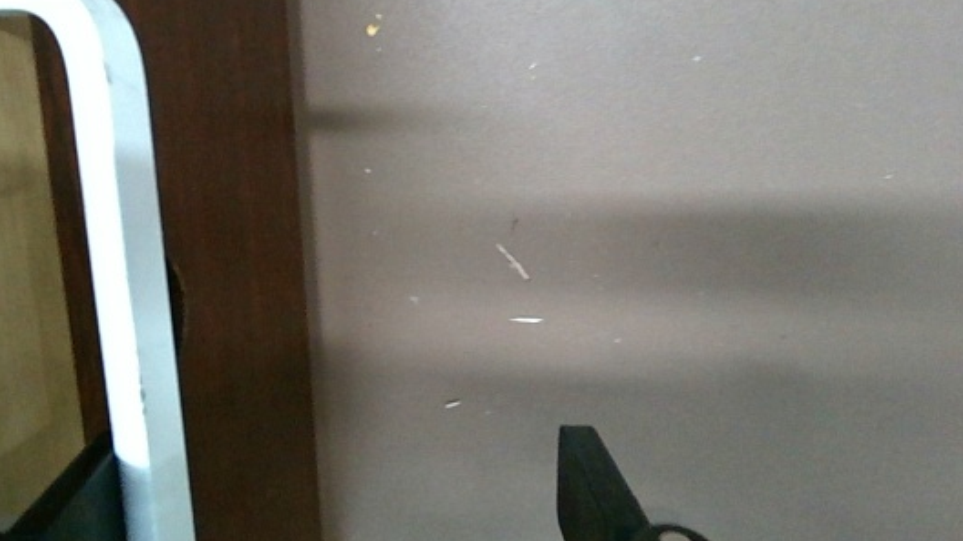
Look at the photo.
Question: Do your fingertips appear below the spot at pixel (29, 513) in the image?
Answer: no

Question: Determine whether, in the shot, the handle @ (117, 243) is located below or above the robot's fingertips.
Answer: above

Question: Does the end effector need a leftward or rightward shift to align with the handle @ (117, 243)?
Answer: left

